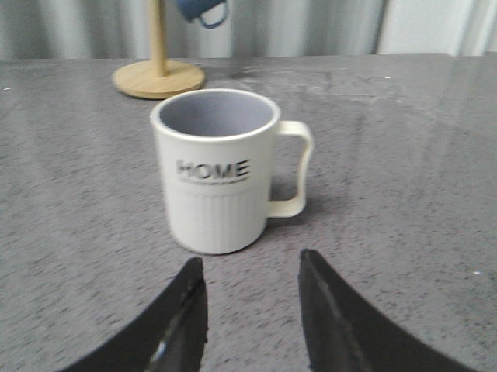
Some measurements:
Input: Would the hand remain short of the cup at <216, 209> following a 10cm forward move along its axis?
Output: Yes
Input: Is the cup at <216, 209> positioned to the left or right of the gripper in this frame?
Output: Left, judging by the image.
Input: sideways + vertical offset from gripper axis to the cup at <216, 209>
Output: It's 2.4cm left and 3.9cm down.
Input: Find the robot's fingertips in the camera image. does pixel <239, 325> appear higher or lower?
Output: Pixel <239, 325> is lower in the camera image.
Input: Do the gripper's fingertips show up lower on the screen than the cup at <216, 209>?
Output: Yes.
